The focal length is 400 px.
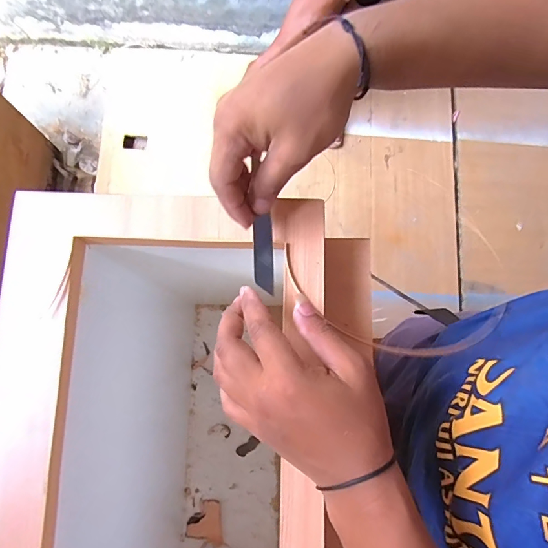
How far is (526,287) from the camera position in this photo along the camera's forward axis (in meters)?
1.598

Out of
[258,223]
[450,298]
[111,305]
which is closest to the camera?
[258,223]

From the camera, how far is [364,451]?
23.1cm

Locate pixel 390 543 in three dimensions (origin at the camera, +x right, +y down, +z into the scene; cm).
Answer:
(6.6, 15.1, 22.2)

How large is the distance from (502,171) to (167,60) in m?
1.480

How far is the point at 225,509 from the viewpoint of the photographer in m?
0.754

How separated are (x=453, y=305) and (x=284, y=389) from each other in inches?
58.76

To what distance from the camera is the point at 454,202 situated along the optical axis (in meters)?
1.641

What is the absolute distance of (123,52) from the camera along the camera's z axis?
169.7 cm

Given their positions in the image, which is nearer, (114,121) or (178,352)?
(178,352)

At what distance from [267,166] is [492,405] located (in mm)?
233

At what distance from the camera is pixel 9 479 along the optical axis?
0.282m

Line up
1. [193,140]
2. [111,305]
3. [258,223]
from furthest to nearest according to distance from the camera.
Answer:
1. [193,140]
2. [111,305]
3. [258,223]

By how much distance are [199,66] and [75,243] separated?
5.460 ft

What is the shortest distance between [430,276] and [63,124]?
1708 mm

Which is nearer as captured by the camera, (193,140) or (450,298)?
(450,298)

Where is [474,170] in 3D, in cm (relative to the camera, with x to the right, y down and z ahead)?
(82.6, -42.7, 162.8)

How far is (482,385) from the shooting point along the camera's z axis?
311 millimetres

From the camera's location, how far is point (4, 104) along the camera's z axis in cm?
135.4

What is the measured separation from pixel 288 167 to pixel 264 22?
160.9cm

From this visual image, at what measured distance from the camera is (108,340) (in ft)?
2.517

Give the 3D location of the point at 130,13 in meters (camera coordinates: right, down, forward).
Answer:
(-0.569, -1.034, 1.573)

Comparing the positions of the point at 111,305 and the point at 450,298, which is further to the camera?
the point at 450,298
